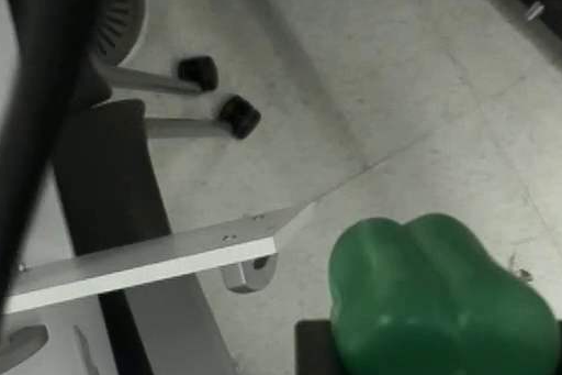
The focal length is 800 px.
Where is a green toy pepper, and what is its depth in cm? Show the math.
Pixel: (441, 304)
Endpoints: (340, 358), (561, 344)
Size in the image = √((561 − 340)² + (358 − 344)²) = 221 px
True size ≈ 4.1 cm
Distance = focal length × true size ÷ size in the image = 800 × 4.1 ÷ 221 = 14.8 cm
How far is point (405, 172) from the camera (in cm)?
118.9
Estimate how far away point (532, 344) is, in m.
0.147
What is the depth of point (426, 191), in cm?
118.9
